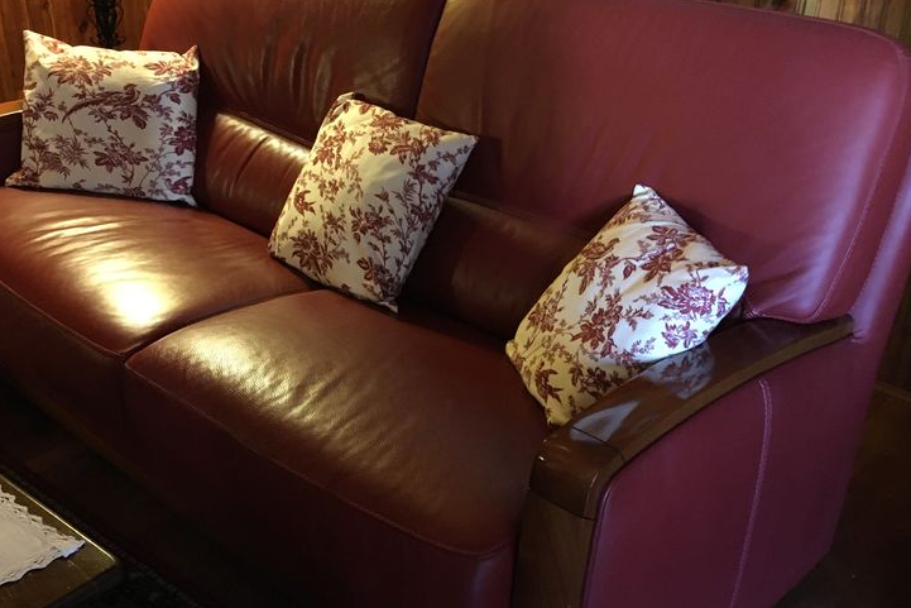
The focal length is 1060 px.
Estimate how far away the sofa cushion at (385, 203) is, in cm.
207.1
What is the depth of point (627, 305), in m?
1.602
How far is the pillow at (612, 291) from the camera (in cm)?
167.2
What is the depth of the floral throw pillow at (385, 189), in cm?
207.1
